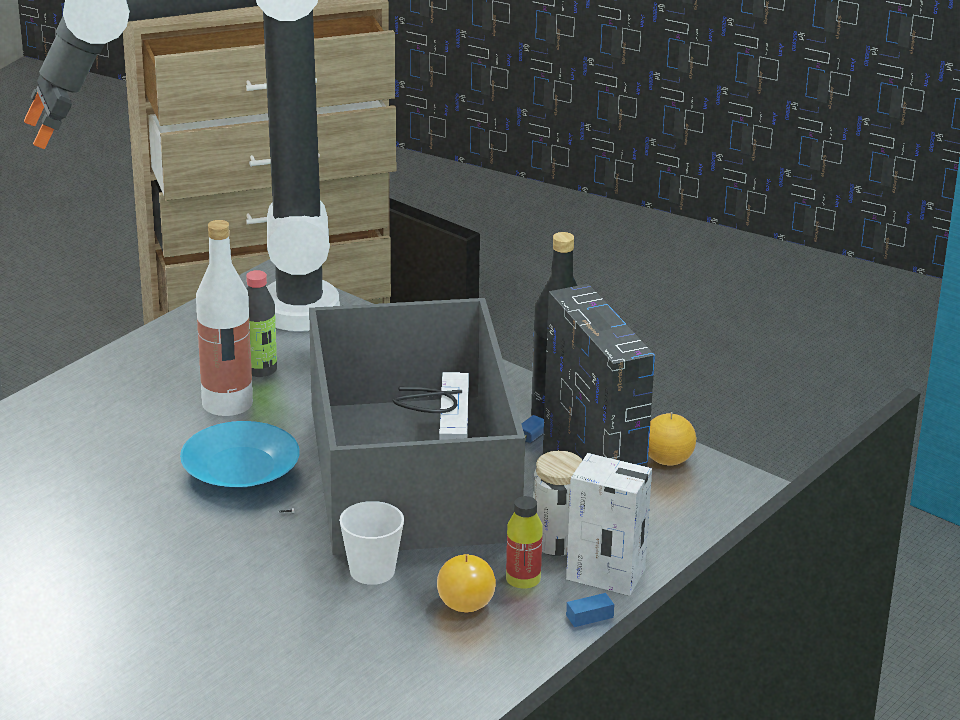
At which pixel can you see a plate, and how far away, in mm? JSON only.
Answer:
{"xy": [239, 454], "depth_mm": 3187}

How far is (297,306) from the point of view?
3.495 metres

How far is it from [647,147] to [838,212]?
529 millimetres

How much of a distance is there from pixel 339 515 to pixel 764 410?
7.081ft

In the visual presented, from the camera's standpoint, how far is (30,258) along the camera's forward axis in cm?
549.7

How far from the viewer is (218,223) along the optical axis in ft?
10.372

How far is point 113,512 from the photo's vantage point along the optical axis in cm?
306.5

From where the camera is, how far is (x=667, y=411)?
16.198 ft

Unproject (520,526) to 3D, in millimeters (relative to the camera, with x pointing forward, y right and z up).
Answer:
(2886, 53, -218)

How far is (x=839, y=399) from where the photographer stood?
499.2cm

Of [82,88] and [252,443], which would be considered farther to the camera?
[82,88]

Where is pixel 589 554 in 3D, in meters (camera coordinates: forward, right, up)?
(2.913, 0.145, -0.257)

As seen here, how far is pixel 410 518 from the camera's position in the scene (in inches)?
117.13

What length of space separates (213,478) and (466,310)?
0.449m

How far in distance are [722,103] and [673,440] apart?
253.7cm

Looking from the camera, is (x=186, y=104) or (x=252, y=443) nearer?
(x=252, y=443)

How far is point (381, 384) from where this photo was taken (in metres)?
3.297

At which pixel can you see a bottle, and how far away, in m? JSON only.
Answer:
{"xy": [261, 325], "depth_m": 3.331}

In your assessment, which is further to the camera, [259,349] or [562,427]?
[259,349]
